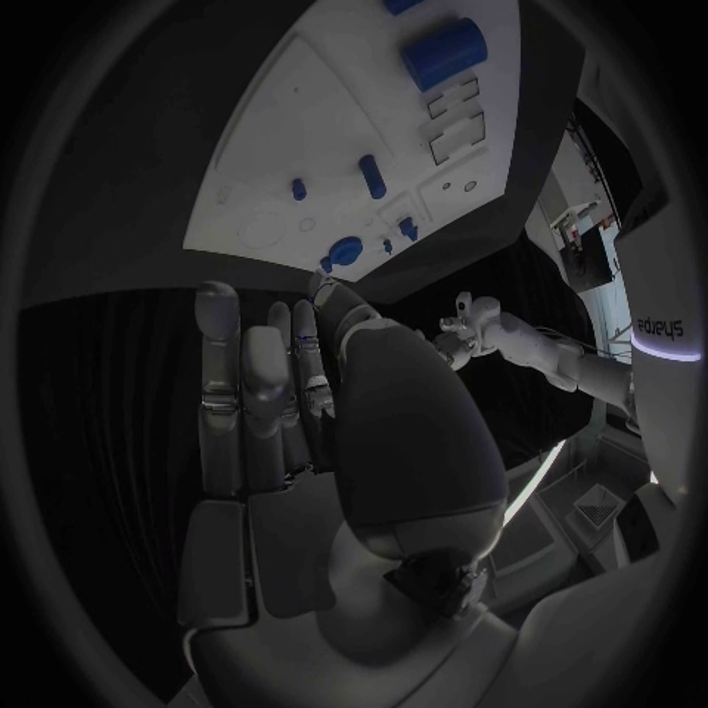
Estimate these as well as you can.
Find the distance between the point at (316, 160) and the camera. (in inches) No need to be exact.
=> 6
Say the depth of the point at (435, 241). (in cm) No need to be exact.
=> 42
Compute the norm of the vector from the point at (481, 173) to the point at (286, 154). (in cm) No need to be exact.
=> 28
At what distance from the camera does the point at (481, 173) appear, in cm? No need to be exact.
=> 21
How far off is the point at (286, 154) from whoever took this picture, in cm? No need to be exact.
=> 13
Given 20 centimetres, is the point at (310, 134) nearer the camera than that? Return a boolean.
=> True
